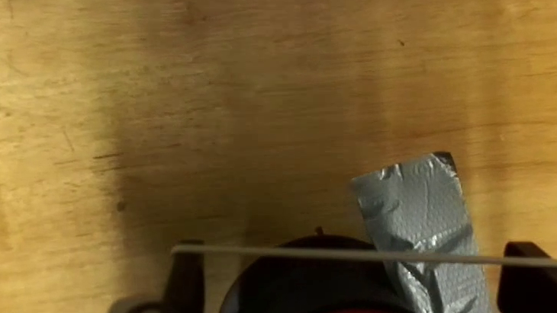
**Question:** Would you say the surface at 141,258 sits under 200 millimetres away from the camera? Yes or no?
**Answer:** no

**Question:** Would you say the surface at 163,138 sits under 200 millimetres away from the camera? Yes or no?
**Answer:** no

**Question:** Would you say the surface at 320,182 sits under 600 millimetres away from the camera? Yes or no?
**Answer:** yes

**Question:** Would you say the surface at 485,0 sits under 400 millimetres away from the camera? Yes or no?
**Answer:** yes

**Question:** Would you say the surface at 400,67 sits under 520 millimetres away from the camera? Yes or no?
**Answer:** yes

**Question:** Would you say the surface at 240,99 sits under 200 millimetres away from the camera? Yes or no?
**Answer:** no

